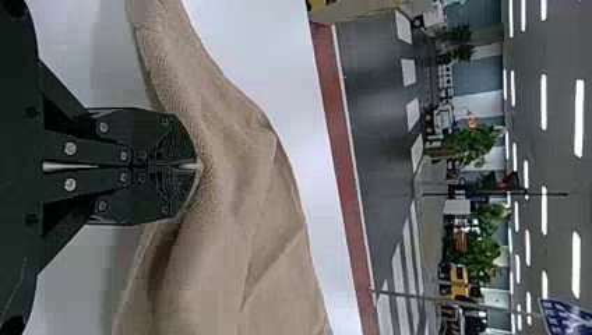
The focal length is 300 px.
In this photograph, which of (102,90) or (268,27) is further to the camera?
(268,27)

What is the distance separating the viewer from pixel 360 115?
11.498ft

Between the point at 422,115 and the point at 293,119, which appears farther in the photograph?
the point at 422,115

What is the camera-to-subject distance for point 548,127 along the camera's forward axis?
670.7cm

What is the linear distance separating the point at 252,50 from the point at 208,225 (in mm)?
240

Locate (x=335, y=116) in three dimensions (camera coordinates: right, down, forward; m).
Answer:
(0.370, -0.463, 2.822)

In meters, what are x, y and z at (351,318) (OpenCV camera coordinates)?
(0.117, 0.326, 0.641)

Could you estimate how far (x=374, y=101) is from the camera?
415.0 centimetres

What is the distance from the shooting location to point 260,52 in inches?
16.11

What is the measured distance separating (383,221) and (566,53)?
4.753 meters

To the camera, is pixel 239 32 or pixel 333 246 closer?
pixel 239 32

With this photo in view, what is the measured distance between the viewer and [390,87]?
5065 mm

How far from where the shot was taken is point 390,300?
4.180m

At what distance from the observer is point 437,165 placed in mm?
9159

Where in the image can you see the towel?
[231, 182]

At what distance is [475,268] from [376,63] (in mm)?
8056

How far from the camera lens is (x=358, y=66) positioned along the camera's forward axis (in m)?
3.547

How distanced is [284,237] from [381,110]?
433.2 cm
